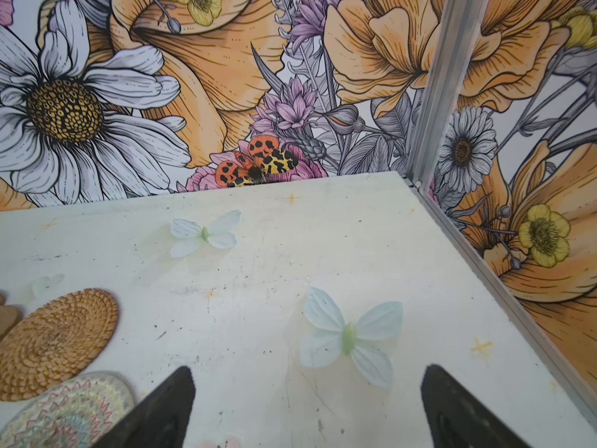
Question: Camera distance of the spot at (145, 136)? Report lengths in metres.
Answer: 0.420m

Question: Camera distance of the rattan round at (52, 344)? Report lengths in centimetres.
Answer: 25.2cm

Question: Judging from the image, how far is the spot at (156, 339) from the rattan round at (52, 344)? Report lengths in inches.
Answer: 4.0in

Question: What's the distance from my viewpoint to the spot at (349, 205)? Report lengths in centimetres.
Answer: 39.7cm

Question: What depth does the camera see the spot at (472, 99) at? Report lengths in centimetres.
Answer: 36.0cm

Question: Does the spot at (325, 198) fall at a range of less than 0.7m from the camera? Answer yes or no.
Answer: Yes

